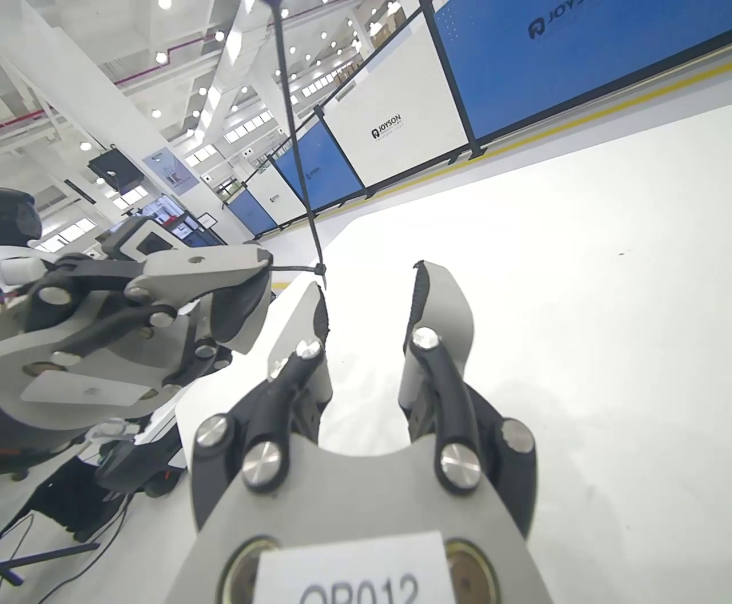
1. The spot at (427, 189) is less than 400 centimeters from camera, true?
Yes
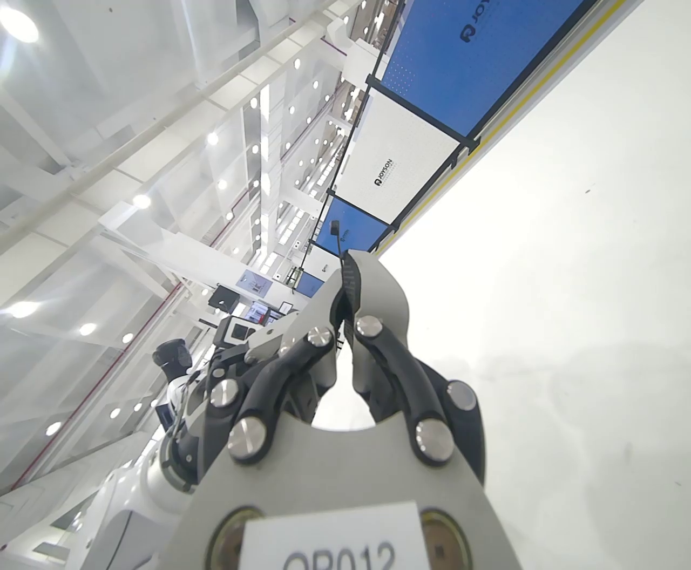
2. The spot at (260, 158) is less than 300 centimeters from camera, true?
No
